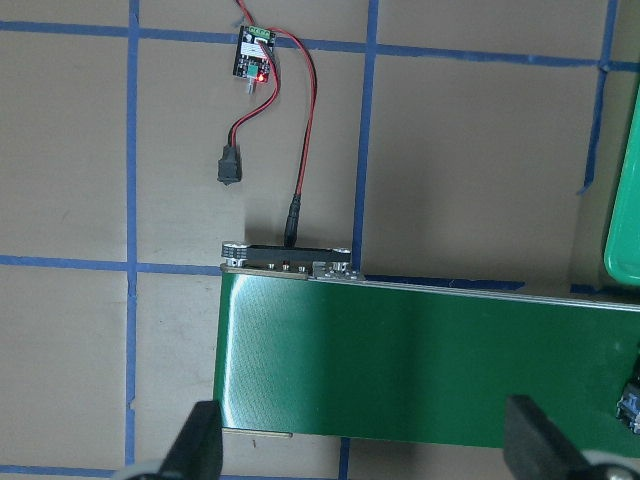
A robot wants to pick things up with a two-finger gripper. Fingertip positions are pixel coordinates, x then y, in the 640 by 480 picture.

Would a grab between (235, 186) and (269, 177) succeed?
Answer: No

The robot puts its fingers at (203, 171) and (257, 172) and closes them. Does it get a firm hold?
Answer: Yes

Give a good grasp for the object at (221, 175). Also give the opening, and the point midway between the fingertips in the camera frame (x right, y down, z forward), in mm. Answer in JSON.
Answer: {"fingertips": [[209, 166], [249, 163]], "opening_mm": 41, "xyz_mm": [-97, -80, 483]}

